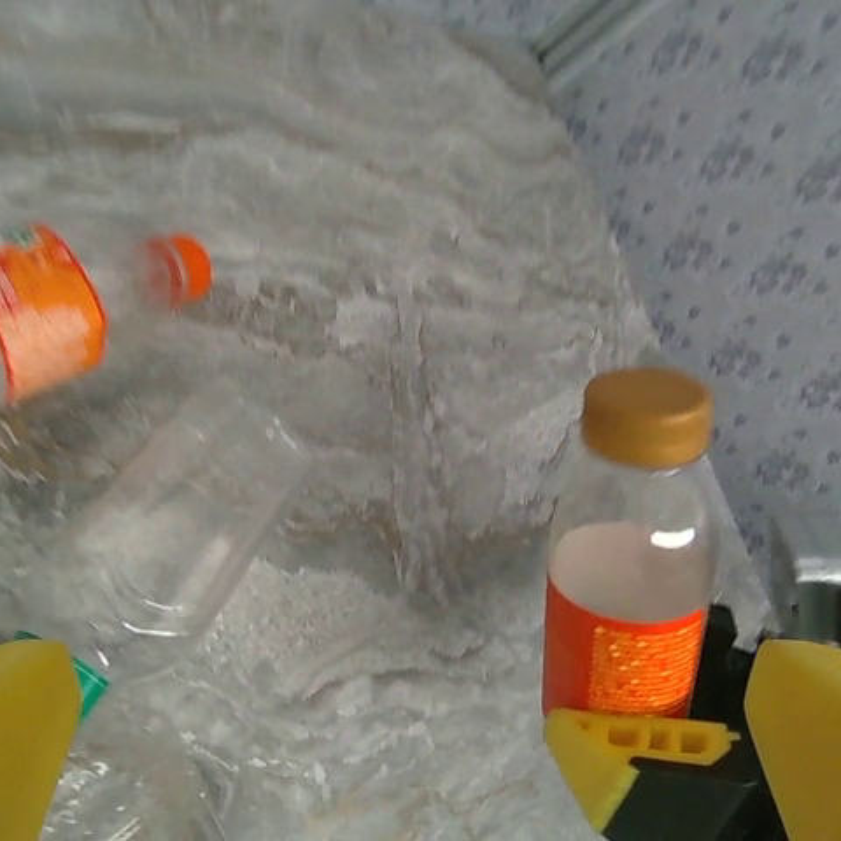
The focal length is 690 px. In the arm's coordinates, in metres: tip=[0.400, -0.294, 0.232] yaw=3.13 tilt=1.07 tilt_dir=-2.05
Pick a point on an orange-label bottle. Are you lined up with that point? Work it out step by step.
Orange-label bottle: at (44, 310)
Where the gripper would land if it went straight down: (34, 723)
Offset right in the image ≈ -0.037 m
Offset up in the image ≈ 0.129 m
Image right, in the arm's axes = (cos(yaw), sin(yaw)) = (cos(3.13), sin(3.13)) = (-1.000, 0.012)
Image up, in the arm's axes = (-sin(yaw), cos(yaw)) = (-0.012, -1.000)
Move = offset right × image right + offset up × image up = -0.037 × (-1.000, 0.012) + 0.129 × (-0.012, -1.000) = (0.035, -0.129) m
New position = tip + move = (0.400, -0.294) + (0.035, -0.129) = (0.435, -0.423) m
Distance to move = √(0.035² + (-0.129)²) = 0.134 m
Lined up (within 0.02 m)? 0.134 ≥ 0.02, so no
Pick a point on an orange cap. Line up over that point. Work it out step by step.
Orange cap: at (184, 261)
Where the gripper would land if it went straight down: (34, 723)
Offset right in the image ≈ 0.013 m
Offset up in the image ≈ 0.187 m
Image right, in the arm's axes = (cos(yaw), sin(yaw)) = (cos(3.13), sin(3.13)) = (-1.000, 0.012)
Image up, in the arm's axes = (-sin(yaw), cos(yaw)) = (-0.012, -1.000)
Move = offset right × image right + offset up × image up = 0.013 × (-1.000, 0.012) + 0.187 × (-0.012, -1.000) = (-0.015, -0.187) m
New position = tip + move = (0.400, -0.294) + (-0.015, -0.187) = (0.385, -0.481) m
Distance to move = √((-0.015)² + (-0.187)²) = 0.188 m
Lined up before moving (within 0.02 m)? 0.188 ≥ 0.02, so no
